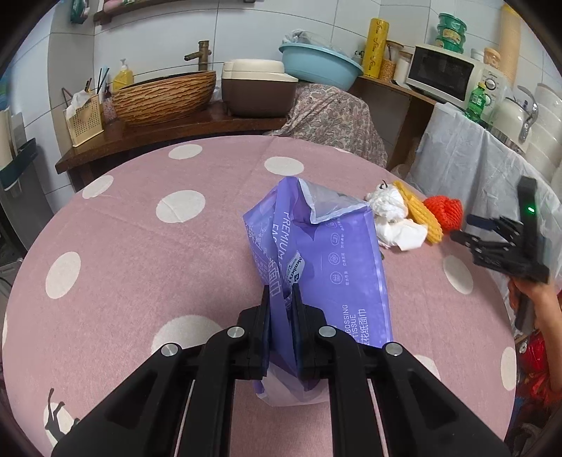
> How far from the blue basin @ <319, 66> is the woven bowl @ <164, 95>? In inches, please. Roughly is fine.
Somewhere around 21 in.
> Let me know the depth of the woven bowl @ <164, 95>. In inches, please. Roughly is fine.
Around 18 in.
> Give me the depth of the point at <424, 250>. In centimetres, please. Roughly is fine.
Roughly 26 cm.
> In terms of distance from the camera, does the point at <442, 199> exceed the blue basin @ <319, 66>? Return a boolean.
false
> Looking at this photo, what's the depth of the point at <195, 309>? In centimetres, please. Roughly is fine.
Approximately 17 cm.
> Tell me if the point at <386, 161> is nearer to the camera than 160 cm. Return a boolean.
true
